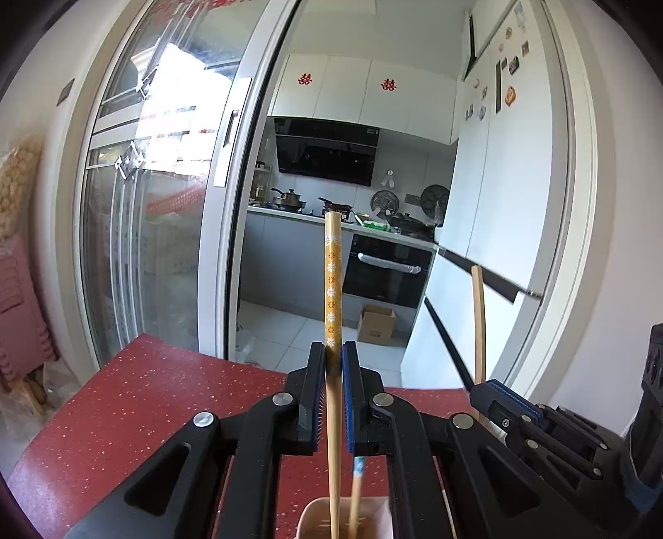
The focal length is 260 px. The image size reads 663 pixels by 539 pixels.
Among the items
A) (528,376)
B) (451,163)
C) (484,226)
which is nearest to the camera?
(528,376)

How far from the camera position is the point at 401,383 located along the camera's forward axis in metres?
1.40

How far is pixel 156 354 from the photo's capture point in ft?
1.35

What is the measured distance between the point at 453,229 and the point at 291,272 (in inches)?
49.42

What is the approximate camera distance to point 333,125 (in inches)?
70.65

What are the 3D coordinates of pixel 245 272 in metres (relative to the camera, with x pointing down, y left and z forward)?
(-0.094, 0.733, 2.014)

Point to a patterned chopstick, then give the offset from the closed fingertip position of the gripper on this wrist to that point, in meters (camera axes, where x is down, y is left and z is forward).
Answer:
(332,286), offset (-0.033, 0.000, 0.000)

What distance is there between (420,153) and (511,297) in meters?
1.97

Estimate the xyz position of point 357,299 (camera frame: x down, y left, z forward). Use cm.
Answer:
(12.4, -17.4, 193.0)

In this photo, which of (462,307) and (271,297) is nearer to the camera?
(462,307)

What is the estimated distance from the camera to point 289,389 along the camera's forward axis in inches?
3.50

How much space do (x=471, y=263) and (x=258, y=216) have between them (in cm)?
157.7

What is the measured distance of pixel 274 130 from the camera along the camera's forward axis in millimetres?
2047

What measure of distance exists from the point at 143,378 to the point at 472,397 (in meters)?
0.48

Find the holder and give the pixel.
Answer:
(315, 518)

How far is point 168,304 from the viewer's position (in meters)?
0.59

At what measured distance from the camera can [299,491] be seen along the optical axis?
9.43 inches

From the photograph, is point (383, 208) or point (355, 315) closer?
point (355, 315)

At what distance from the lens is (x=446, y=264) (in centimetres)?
109.7
